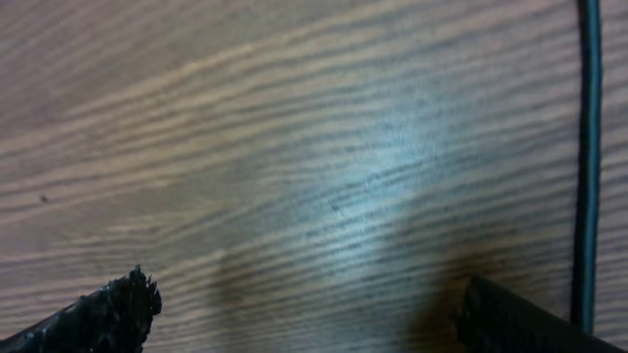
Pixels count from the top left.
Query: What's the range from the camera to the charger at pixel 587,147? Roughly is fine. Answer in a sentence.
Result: The depth is 0.10 m.
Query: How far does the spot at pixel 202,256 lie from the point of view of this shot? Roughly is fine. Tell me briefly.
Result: 0.13 m.
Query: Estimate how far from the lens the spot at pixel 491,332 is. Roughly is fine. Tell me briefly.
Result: 0.08 m, roughly.
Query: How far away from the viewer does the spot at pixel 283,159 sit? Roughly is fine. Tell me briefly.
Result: 0.13 m.
